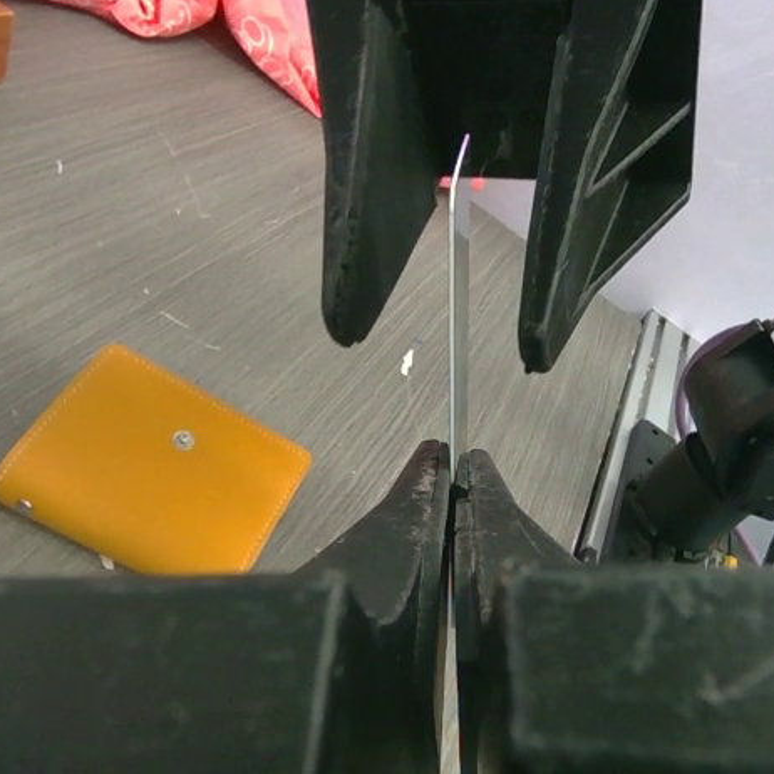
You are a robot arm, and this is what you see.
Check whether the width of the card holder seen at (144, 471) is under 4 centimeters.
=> No.
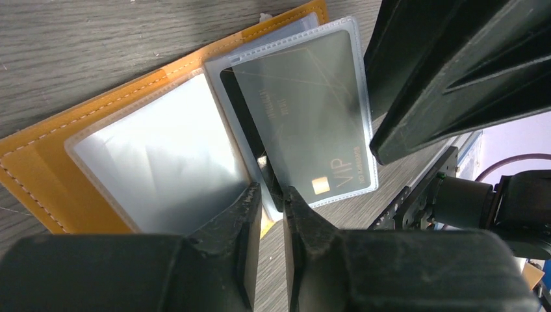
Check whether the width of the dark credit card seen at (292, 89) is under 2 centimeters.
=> No.
